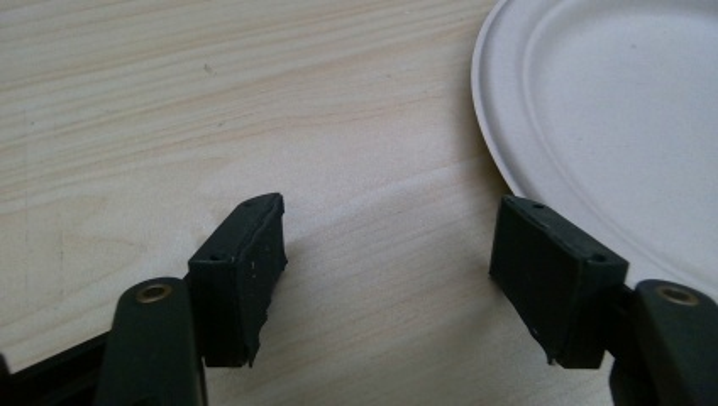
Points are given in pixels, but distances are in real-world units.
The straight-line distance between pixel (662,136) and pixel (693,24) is 7 cm.
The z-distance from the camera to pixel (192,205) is 12 cm.
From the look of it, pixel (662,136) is 13 cm from the camera.
